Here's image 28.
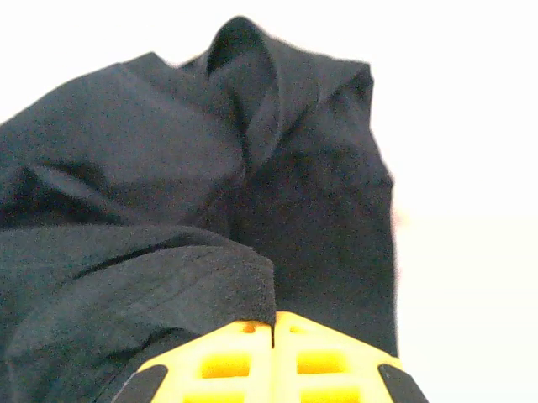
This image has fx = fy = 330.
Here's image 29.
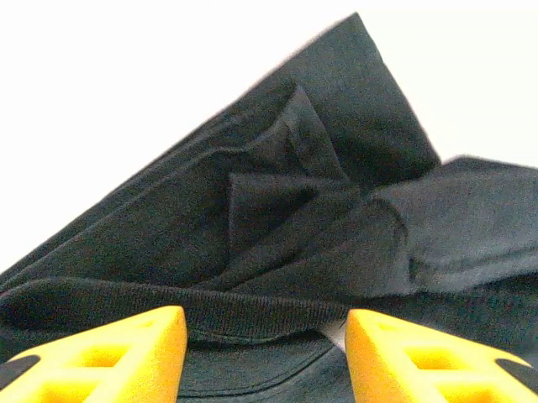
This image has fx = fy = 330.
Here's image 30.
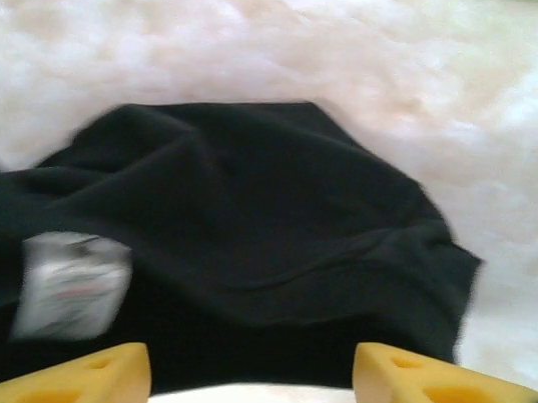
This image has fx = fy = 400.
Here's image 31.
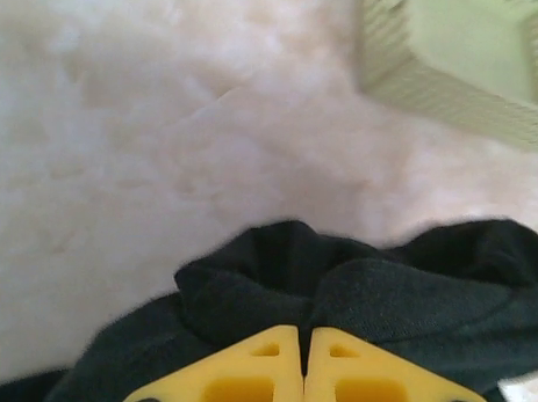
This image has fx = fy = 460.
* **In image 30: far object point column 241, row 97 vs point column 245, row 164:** point column 241, row 97
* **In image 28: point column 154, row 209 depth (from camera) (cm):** 16
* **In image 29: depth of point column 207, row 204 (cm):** 14
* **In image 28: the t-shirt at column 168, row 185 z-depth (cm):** 17
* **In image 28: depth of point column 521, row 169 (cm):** 17
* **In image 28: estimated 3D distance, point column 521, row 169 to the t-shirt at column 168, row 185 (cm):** 18
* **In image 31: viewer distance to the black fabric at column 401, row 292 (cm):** 12
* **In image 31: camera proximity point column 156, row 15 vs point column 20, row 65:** point column 20, row 65
